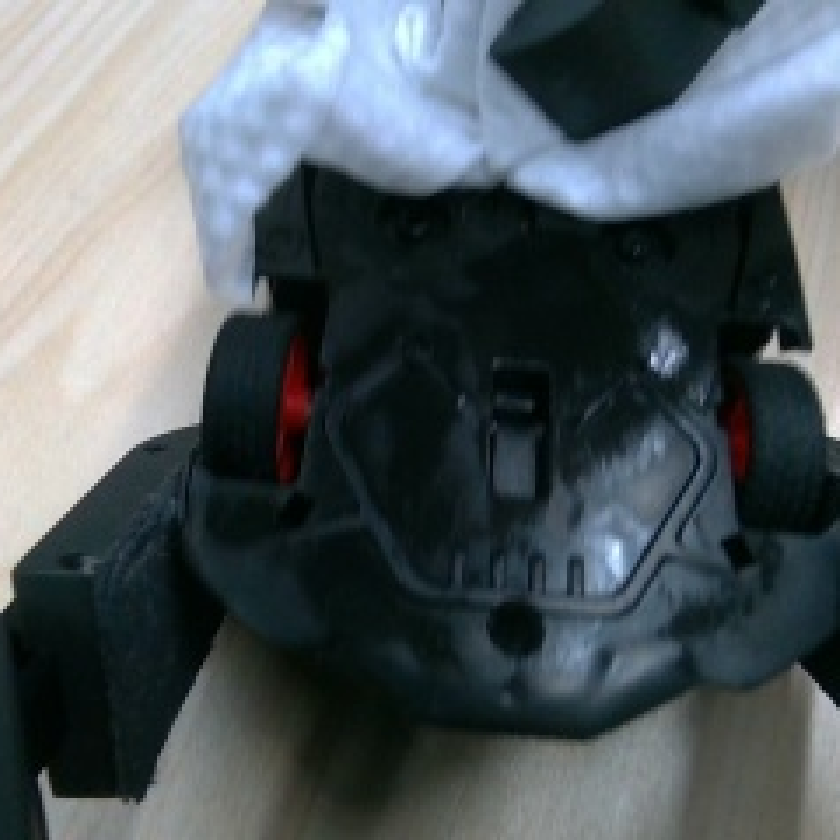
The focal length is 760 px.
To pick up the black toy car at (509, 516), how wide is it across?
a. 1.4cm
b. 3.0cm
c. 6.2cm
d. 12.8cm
c.
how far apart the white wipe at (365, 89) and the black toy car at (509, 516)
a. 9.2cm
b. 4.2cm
b.
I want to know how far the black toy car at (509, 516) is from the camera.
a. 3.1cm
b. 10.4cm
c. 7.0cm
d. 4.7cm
c.
